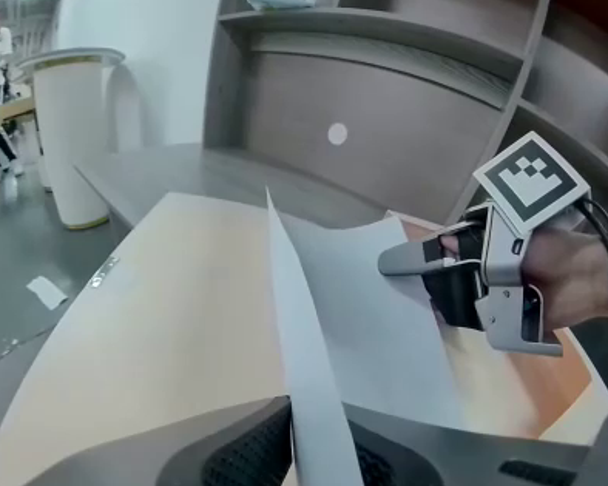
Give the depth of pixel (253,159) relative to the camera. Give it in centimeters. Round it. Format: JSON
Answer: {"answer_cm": 60}
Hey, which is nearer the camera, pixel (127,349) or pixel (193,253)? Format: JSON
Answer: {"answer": "pixel (127,349)"}
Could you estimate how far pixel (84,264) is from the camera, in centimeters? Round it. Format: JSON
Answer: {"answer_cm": 67}
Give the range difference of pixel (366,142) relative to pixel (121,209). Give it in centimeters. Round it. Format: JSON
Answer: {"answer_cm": 24}
